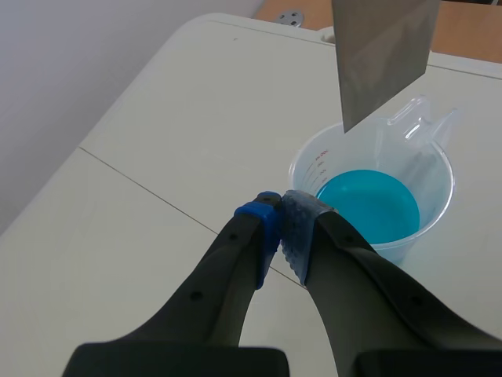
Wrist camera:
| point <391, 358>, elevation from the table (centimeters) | 20.9 |
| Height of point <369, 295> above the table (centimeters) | 18.6 |
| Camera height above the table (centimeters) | 25.8 |
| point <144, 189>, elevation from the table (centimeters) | 0.0 |
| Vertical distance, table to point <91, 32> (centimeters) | 1.6 |
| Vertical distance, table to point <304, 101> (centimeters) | 0.0 |
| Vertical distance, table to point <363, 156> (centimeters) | 4.4 |
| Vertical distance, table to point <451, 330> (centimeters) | 19.4 |
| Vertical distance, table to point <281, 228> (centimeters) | 15.3 |
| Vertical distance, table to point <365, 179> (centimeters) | 2.2 |
